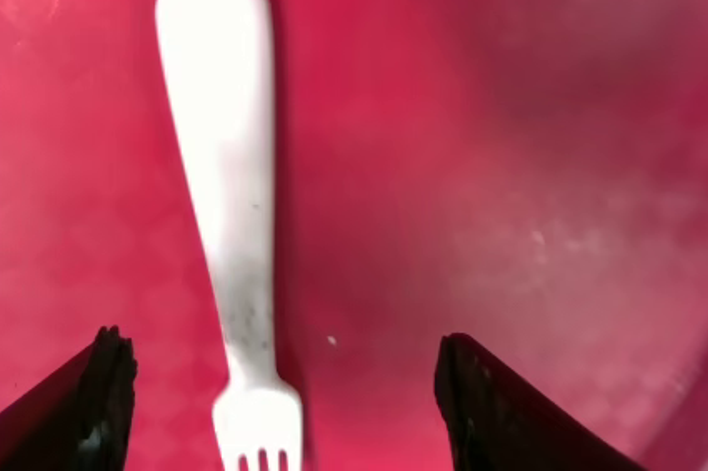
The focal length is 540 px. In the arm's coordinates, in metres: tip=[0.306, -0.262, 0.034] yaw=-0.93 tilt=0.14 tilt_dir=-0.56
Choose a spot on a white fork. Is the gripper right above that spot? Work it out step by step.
White fork: pixel (222, 188)
Where the gripper would land: (265, 253)
Offset right in the image ≈ -0.009 m
Offset up in the image ≈ 0.018 m
Image right, in the arm's axes = (cos(yaw), sin(yaw)) = (cos(-0.93), sin(-0.93)) = (0.598, -0.802)
Image up, in the arm's axes = (-sin(yaw), cos(yaw)) = (0.802, 0.598)
Move = offset right * image right + offset up * image up = -0.009 * (0.598, -0.802) + 0.018 * (0.802, 0.598) = (0.009, 0.018) m
Goal = tip + move = (0.306, -0.262) + (0.009, 0.018) = (0.315, -0.244) m
Length of the move = sqrt(0.009^2 + 0.018^2) = 0.02012 m
Lined up (within 0.02 m)? 0.02012 >= 0.02, so no
